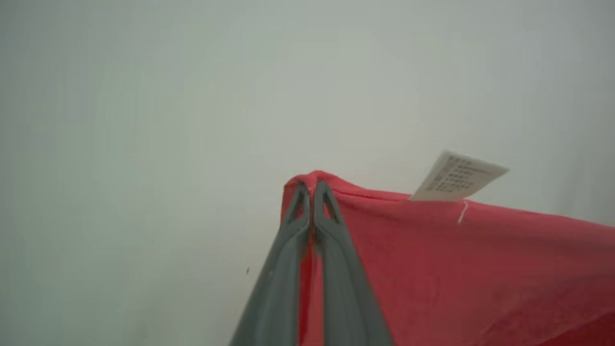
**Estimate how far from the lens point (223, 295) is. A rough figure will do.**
Roughly 30 centimetres from the viewpoint.

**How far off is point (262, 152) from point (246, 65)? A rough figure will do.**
Best guess: 11 centimetres.

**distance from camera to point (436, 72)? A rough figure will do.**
Approximately 38 centimetres.

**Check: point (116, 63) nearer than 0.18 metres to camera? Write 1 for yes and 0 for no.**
0

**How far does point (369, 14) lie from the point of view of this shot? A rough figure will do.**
It's about 35 centimetres away.

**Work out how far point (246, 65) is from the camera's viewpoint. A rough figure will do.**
Point (246, 65) sits about 29 centimetres away.

